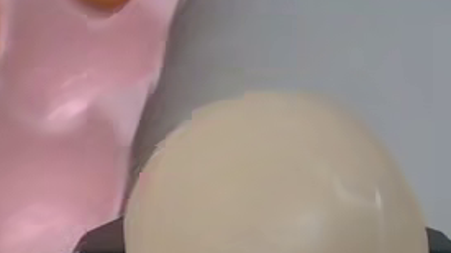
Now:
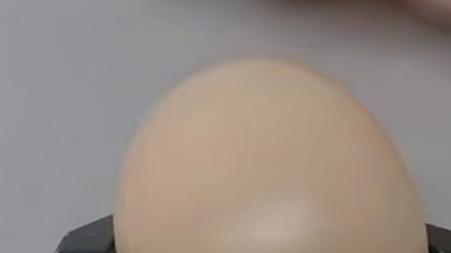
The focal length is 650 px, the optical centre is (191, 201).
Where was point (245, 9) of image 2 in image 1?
out of view
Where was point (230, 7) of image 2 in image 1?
out of view
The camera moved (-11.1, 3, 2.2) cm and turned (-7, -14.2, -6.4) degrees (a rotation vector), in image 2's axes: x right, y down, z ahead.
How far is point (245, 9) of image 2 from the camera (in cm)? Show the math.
Same point in image 1: out of view, so can't triangulate
Depth by eye ≈ 15.2 cm
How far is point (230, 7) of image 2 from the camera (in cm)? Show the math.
Same point in image 1: out of view, so can't triangulate
Depth by eye ≈ 15.3 cm
